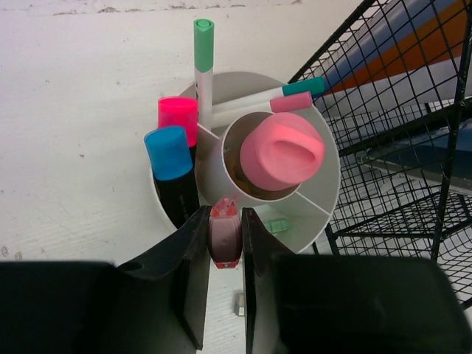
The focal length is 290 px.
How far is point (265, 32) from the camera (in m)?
0.348
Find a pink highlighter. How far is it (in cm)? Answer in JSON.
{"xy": [175, 110], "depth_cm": 18.1}
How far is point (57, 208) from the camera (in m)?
0.253
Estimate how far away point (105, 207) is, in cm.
26.4
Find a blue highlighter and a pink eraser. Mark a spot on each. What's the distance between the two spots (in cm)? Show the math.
Blue highlighter: pixel (166, 144), depth ~ 17.6 cm
Pink eraser: pixel (282, 153), depth ~ 15.2 cm
Offset across the image ~ 6.8 cm
Depth offset = 17.6 - 15.2 = 2.4 cm
Total distance = sqrt(offset across the image**2 + depth offset**2) = sqrt(6.8**2 + 2.4**2) = 7.2 cm
